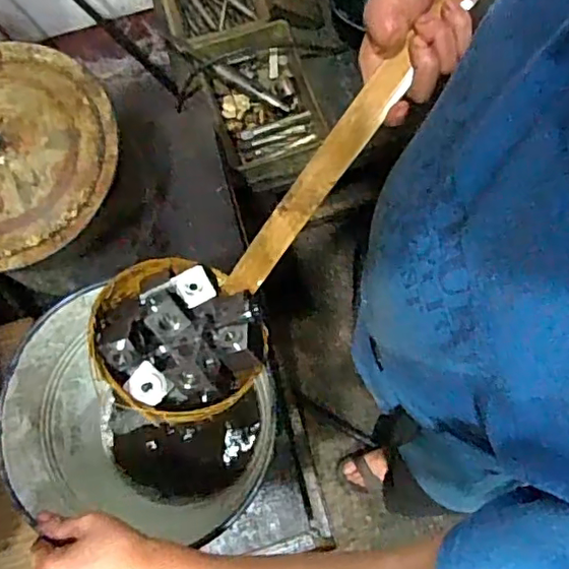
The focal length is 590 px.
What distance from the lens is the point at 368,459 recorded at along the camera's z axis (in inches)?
52.51

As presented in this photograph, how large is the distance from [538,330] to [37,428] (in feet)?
1.586

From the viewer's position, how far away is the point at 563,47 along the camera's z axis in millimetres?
241

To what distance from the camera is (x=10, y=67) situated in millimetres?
686

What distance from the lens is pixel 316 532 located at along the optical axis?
74.5cm

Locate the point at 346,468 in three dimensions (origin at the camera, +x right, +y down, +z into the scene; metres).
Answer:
(0.145, 0.424, 1.332)

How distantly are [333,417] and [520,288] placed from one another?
114.1 cm

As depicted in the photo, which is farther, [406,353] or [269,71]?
[269,71]

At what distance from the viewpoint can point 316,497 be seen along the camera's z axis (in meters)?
0.761

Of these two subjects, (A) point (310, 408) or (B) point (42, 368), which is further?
(A) point (310, 408)

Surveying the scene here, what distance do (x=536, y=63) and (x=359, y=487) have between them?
120.5cm

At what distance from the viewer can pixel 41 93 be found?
66.6cm

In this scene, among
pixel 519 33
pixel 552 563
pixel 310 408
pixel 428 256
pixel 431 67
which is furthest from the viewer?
pixel 310 408

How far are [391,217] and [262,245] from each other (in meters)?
0.130

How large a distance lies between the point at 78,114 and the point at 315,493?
0.534 m

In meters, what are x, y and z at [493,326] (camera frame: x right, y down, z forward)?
(0.112, 0.023, 0.310)

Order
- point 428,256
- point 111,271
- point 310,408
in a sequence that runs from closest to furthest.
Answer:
point 428,256
point 111,271
point 310,408

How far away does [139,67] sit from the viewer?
5.459 ft

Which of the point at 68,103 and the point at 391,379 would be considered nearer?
the point at 391,379

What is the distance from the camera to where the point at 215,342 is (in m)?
0.477

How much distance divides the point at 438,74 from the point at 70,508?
489mm

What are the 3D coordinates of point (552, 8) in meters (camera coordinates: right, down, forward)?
(0.114, -0.117, 0.254)

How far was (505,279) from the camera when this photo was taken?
11.36 inches
